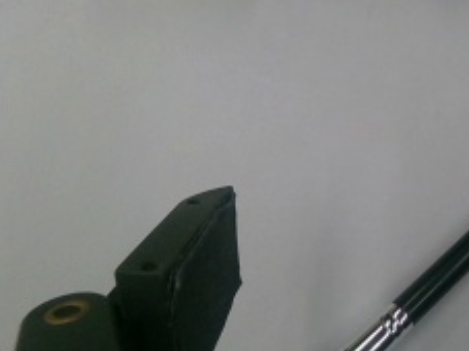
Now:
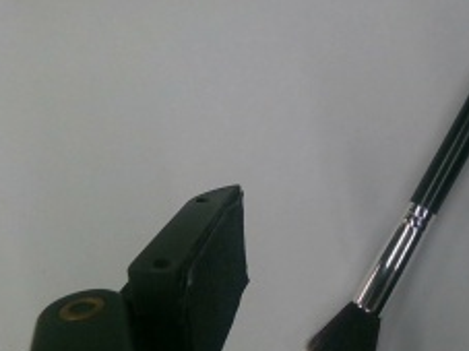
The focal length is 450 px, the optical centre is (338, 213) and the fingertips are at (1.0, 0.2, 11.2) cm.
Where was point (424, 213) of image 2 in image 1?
[402, 319]
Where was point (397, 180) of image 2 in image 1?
[382, 278]
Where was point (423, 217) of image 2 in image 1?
[400, 322]
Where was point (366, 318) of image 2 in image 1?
out of view
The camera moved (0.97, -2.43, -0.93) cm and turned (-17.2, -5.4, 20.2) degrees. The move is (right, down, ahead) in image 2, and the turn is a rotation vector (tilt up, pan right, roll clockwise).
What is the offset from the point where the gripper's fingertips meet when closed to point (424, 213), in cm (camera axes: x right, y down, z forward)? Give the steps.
In image 1: (402, 319)
Lens distortion: small
Without the rotation = (402, 319) rotated by (17.2, 5.4, -20.2) degrees = (453, 149)
Disparity in y = 149 − 213 = -64 px
Pixels from centre = 149 − 213 = -64 px
Depth = (focal length × move down − pixels from centre × move ahead) / disparity = (450 × (-2.43) − (-64) × (-0.93)) / (-64) = (-1093.5 − 59.52) / (-64) = -1153.02 / (-64) = 18.0 cm
Right of the camera = (x − centre x) × depth / focal length = (424 − 338) × 18.0 / 450 = 3.4 cm
Down from the camera = (y − centre y) × depth / focal length = (213 − 213) × 18.0 / 450 = 0.0 cm
From the fingertips = (right, down, depth) − fingertips = (3.4, 0.0, 18.0) − (1.0, 0.2, 11.2) = (2.4, -0.2, 6.8) cm
Would the fingertips close on that exact spot? no
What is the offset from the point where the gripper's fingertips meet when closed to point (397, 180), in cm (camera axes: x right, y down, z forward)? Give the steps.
In image 1: (382, 278)
Lens distortion: small
Without the rotation = (382, 278) rotated by (17.2, 5.4, -20.2) degrees = (422, 117)
Disparity in y = 117 − 180 = -63 px
Pixels from centre = 117 − 213 = -96 px
Depth = (focal length × move down − pixels from centre × move ahead) / disparity = (450 × (-2.43) − (-96) × (-0.93)) / (-63) = (-1093.5 − 89.28) / (-63) = -1182.78 / (-63) = 18.8 cm
Right of the camera = (x − centre x) × depth / focal length = (397 − 338) × 18.8 / 450 = 2.5 cm
Down from the camera = (y − centre y) × depth / focal length = (180 − 213) × 18.8 / 450 = -1.4 cm
From the fingertips = (right, down, depth) − fingertips = (2.5, -1.4, 18.8) − (1.0, 0.2, 11.2) = (1.5, -1.6, 7.6) cm
Would the fingertips close on that exact spot? no
